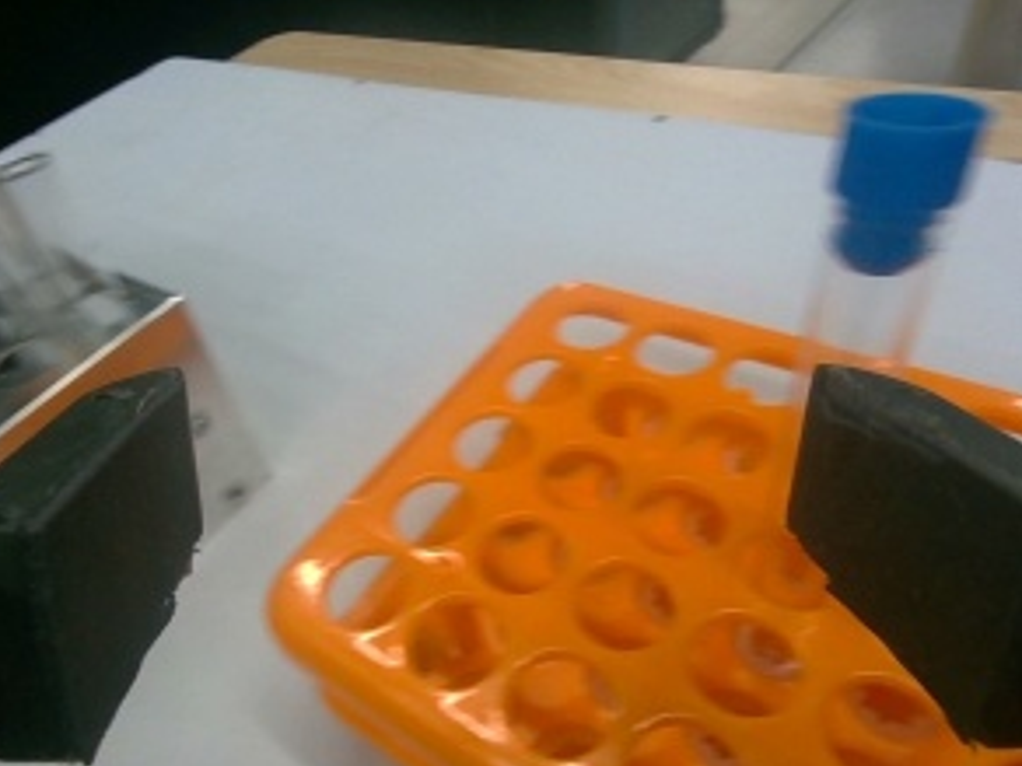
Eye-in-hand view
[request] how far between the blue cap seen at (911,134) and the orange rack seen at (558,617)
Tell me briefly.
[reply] That's roughly 9.3 centimetres.
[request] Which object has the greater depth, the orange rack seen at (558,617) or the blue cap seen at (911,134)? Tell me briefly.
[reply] The orange rack is deeper.
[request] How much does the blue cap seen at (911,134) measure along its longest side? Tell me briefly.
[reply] Looks like 2.2 centimetres.
